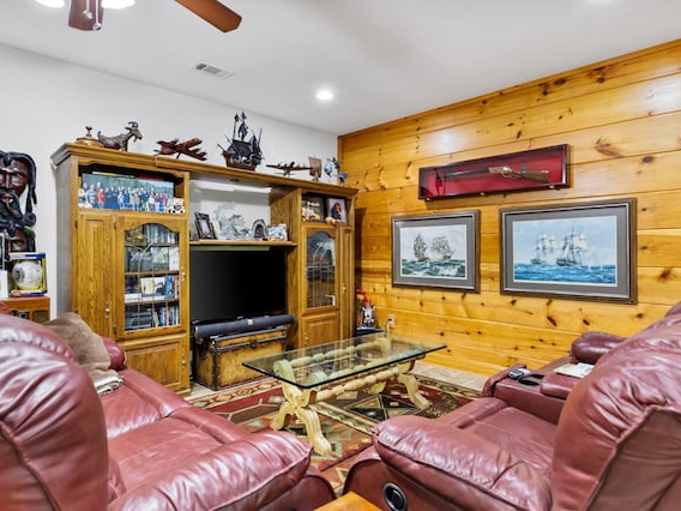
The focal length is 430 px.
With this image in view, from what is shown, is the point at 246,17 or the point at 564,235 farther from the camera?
the point at 564,235

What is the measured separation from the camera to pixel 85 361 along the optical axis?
2.35 m

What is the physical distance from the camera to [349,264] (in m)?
4.75

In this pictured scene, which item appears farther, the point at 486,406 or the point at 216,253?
the point at 216,253

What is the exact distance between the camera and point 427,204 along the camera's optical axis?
444 cm

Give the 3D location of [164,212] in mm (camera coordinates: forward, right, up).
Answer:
(3426, -1415, 343)

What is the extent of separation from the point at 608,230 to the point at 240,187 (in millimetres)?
3275

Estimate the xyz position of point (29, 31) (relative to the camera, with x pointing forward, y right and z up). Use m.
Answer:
(2.80, -2.05, 1.47)

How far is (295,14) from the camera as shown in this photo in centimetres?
258

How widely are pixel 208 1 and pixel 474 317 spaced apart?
3.37m

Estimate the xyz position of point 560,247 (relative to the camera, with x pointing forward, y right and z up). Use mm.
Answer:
(3505, 1808, 64)

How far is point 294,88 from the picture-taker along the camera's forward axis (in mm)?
3760

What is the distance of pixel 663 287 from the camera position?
3.06 meters

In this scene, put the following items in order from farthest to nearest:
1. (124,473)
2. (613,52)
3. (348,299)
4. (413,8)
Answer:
(348,299) > (613,52) > (413,8) > (124,473)

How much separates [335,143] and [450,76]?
6.63 feet

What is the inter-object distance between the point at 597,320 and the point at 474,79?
221cm

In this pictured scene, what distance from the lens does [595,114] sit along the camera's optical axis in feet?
11.0

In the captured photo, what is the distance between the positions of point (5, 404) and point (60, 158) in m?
2.97

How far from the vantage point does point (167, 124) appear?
150 inches

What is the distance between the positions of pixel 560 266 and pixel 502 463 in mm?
2772

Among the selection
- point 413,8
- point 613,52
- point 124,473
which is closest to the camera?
point 124,473

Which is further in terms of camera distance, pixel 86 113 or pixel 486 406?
pixel 86 113

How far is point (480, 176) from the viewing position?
157 inches
